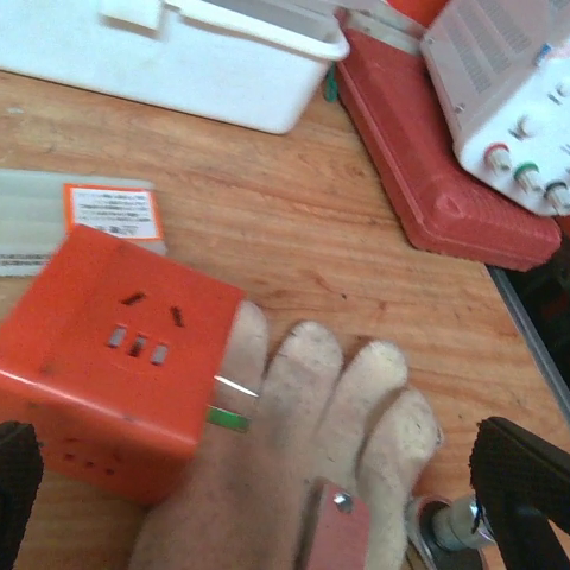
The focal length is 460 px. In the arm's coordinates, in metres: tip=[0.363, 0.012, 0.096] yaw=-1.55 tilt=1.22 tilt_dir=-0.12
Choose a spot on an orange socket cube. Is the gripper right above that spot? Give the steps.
Orange socket cube: at (102, 369)
Spot straight below the gripper: (177, 524)
Error right in the picture ≈ -0.034 m
Error up in the picture ≈ 0.023 m
Picture right, in the arm's axes = (cos(yaw), sin(yaw)) = (cos(-1.55), sin(-1.55)) = (0.021, -1.000)
Picture up, in the arm's axes = (-sin(yaw), cos(yaw)) = (1.000, 0.021)
Move = error right × picture right + error up × picture up = -0.034 × (0.021, -1.000) + 0.023 × (1.000, 0.021) = (0.022, 0.034) m
New position = tip + move = (0.363, 0.012) + (0.022, 0.034) = (0.385, 0.046) m
Length of the move = √(0.022² + 0.034²) = 0.040 m
Lined up (within 0.02 m)? 0.040 ≥ 0.02, so no
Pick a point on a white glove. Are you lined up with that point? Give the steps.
White glove: at (327, 429)
Spot straight below the gripper: (177, 524)
Error right in the picture ≈ 0.059 m
Error up in the picture ≈ 0.042 m
Picture right, in the arm's axes = (cos(yaw), sin(yaw)) = (cos(-1.55), sin(-1.55)) = (0.021, -1.000)
Picture up, in the arm's axes = (-sin(yaw), cos(yaw)) = (1.000, 0.021)
Move = error right × picture right + error up × picture up = 0.059 × (0.021, -1.000) + 0.042 × (1.000, 0.021) = (0.043, -0.058) m
New position = tip + move = (0.363, 0.012) + (0.043, -0.058) = (0.406, -0.046) m
Length of the move = √(0.043² + (-0.058)²) = 0.072 m
Lined up (within 0.02 m)? 0.072 ≥ 0.02, so no
